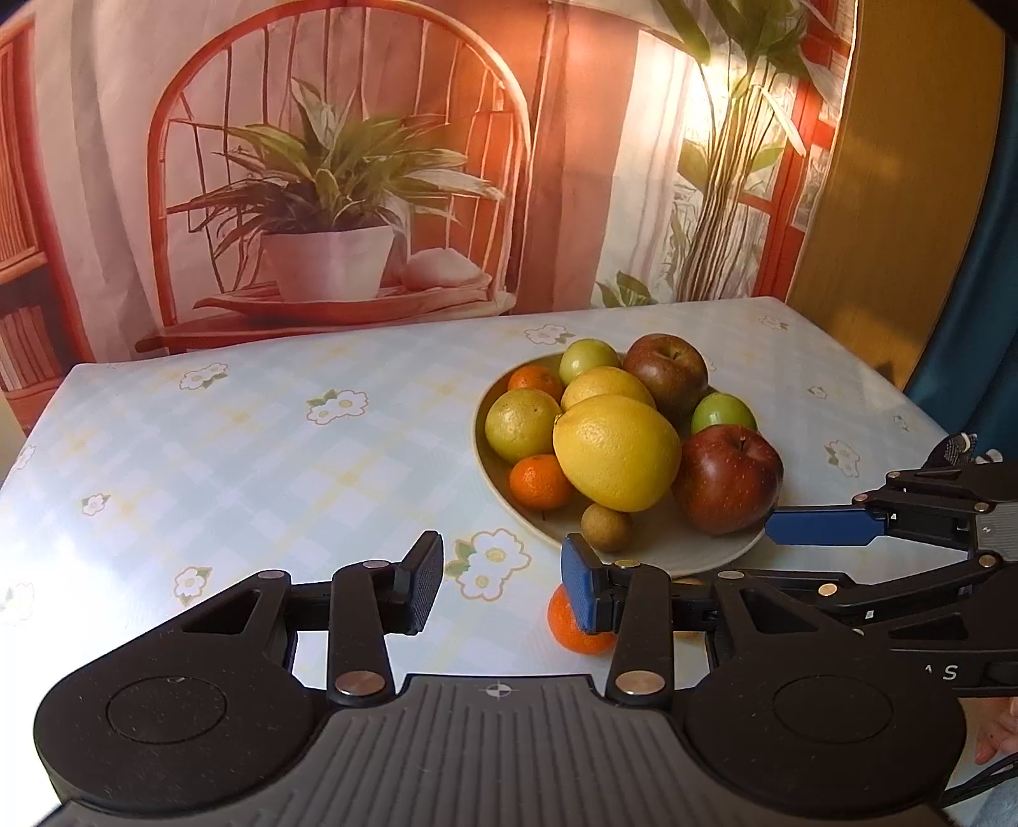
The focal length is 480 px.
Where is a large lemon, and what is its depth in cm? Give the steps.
Pixel: (614, 451)
Edge pixels: (570, 408), (666, 494)
Size in the image = √((666 - 570)² + (494 - 408)²) = 129 px
Real size ≈ 6.2 cm
Depth = focal length · real size / size in the image = 480 · 6.2 / 129 = 23.1 cm
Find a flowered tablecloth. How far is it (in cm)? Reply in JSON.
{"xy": [254, 458], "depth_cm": 28.0}
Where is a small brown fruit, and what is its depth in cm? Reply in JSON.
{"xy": [607, 526], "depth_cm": 23.3}
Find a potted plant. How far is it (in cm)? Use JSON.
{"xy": [331, 210], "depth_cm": 42.4}
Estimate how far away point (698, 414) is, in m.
0.286
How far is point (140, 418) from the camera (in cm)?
29.8
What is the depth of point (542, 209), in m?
0.498
